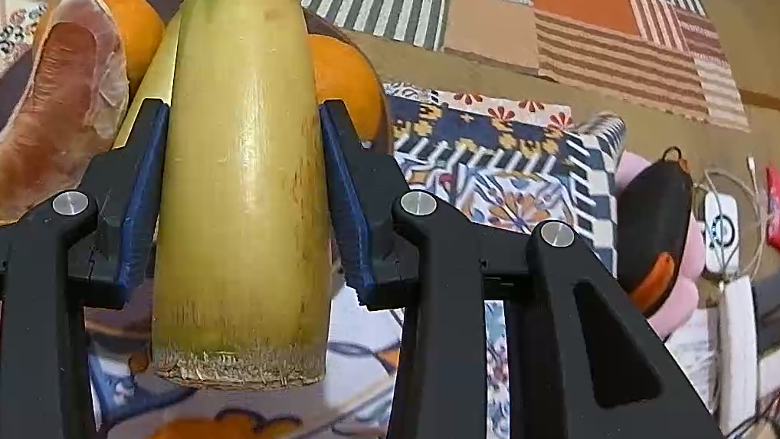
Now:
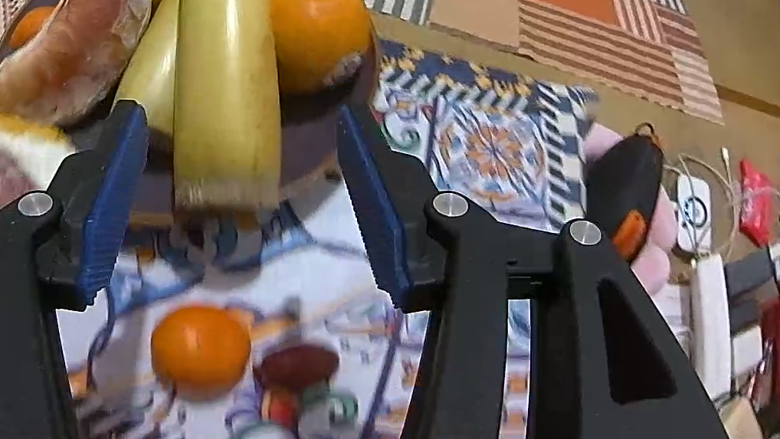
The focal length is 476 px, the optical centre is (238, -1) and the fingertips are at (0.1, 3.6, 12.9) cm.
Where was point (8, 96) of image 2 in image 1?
out of view
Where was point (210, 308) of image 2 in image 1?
[204, 421]
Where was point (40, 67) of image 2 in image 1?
[9, 163]
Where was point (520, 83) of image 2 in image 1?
[548, 140]
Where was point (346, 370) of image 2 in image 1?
out of view
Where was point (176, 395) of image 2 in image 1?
out of view
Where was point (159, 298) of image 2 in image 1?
[153, 407]
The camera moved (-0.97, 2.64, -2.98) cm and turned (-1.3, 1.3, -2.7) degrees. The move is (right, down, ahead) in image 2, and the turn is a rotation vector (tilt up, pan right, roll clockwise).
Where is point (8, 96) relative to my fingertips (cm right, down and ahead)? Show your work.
Same point in image 1: out of view, so can't triangulate
Depth by eye: about 18.1 cm
Right of the camera: about -9.7 cm
Down from the camera: about 4.1 cm
From the fingertips = (right, down, depth) - fingertips = (-9.7, 4.1, 18.1) - (0.1, 3.6, 12.9) = (-9.8, 0.5, 5.2) cm
Between the fingers? no
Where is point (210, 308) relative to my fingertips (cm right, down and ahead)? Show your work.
Same point in image 1: (204, 421)
Lens distortion: too large to triangulate
Depth by eye: about 13.5 cm
Right of the camera: about -0.9 cm
Down from the camera: about 10.4 cm
From the fingertips = (right, down, depth) - fingertips = (-0.9, 10.4, 13.5) - (0.1, 3.6, 12.9) = (-1.0, 6.8, 0.6) cm
Between the fingers? no
